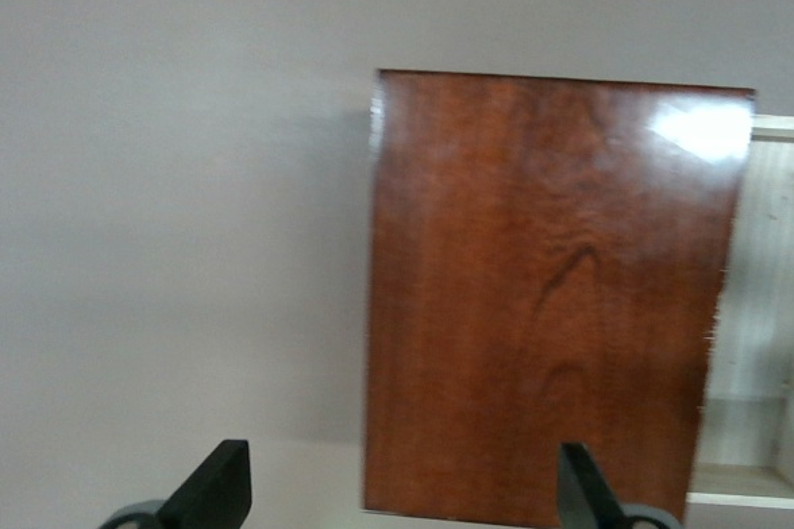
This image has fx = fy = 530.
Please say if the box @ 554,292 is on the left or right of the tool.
right
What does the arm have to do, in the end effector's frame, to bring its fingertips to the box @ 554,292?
right by 9.6 cm, up by 2.8 cm, forward by 22.1 cm
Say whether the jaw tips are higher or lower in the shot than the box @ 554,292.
lower
